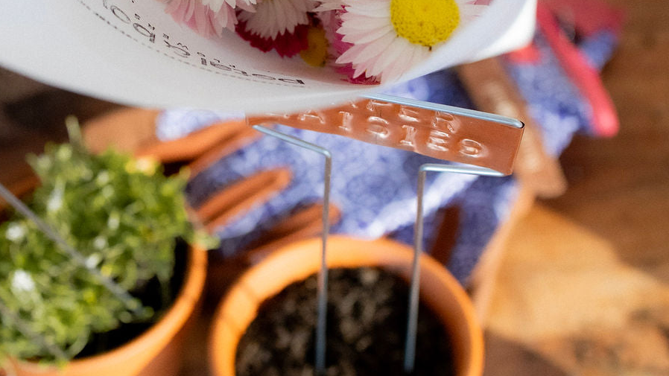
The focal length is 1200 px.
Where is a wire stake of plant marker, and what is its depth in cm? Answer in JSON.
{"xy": [408, 138], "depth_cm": 37.7}
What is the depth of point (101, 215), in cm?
56.9
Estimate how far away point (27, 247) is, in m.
0.552
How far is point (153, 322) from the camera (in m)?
0.556
